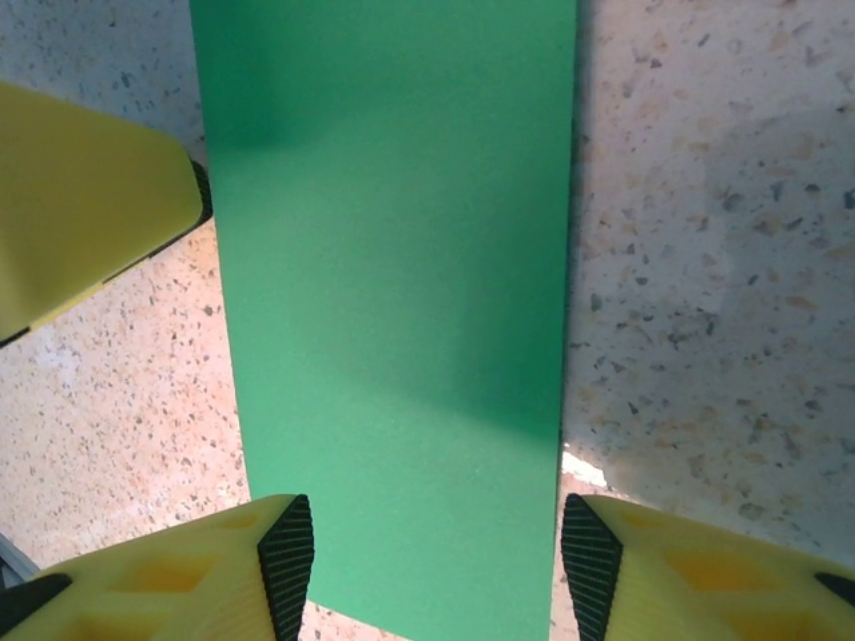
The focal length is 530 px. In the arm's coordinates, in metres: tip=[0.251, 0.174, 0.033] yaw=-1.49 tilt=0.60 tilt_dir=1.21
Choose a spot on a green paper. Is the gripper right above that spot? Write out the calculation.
Green paper: pixel (390, 134)
Where the gripper would land: (500, 460)
Gap right in the image ≈ -0.025 m
Gap up in the image ≈ 0.069 m
Image right, in the arm's axes = (cos(yaw), sin(yaw)) = (cos(-1.49), sin(-1.49)) = (0.081, -0.997)
Image up, in the arm's axes = (-sin(yaw), cos(yaw)) = (0.997, 0.081)
Move = gap right · image right + gap up · image up = -0.025 · (0.081, -0.997) + 0.069 · (0.997, 0.081) = (0.067, 0.031) m
Target = tip + move = (0.251, 0.174) + (0.067, 0.031) = (0.318, 0.205) m
Distance to move = √(0.067² + 0.031²) = 0.074 m
Lined up (within 0.02 m)? 0.074 ≥ 0.02, so no
